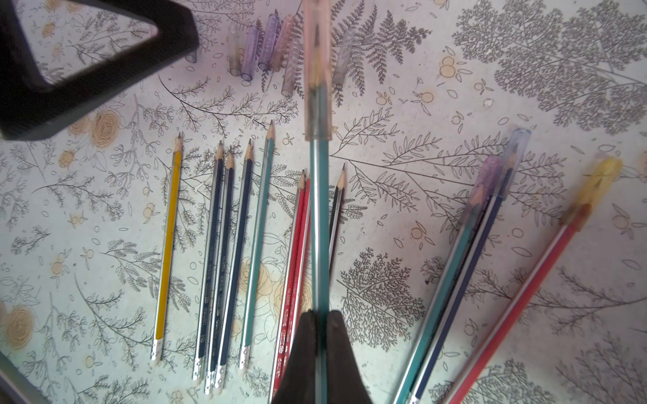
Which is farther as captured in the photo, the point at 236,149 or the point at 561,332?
the point at 236,149

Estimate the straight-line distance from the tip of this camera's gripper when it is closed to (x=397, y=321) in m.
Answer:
0.087

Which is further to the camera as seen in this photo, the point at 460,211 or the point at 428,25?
the point at 428,25

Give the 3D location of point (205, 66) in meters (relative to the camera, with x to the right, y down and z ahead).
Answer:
(-0.113, -0.122, 0.224)

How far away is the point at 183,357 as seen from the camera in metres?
0.186

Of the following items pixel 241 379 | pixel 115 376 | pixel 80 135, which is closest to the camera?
pixel 241 379

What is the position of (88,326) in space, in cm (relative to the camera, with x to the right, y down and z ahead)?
(-21.5, 11.1, 21.1)

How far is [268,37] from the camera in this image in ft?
0.695

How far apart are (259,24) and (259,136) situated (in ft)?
0.350

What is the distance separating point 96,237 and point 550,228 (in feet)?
1.239

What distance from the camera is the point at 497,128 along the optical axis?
162mm

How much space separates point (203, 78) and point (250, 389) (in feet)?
0.844

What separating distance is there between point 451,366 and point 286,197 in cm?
15.8

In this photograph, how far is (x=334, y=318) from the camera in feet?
0.286

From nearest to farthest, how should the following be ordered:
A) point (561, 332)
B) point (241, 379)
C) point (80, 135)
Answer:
point (561, 332), point (241, 379), point (80, 135)

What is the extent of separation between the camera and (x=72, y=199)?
0.775 feet

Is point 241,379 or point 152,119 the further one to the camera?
point 152,119

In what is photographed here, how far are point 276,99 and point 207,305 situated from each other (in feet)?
0.564

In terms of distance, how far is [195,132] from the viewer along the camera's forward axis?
0.706 feet

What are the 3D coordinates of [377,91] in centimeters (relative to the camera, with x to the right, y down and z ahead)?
(4.7, -8.1, 18.4)

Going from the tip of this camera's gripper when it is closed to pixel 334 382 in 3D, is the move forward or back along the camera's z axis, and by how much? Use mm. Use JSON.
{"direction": "back", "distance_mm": 34}

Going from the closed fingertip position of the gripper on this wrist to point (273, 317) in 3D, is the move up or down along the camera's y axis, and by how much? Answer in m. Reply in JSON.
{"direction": "down", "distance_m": 0.035}

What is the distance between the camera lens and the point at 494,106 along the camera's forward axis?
0.165 m

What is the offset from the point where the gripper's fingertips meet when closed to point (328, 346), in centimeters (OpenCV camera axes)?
(0.2, -0.6, -2.1)

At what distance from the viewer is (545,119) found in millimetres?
157

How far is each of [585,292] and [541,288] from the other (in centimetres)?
2.3

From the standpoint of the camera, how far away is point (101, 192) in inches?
9.02
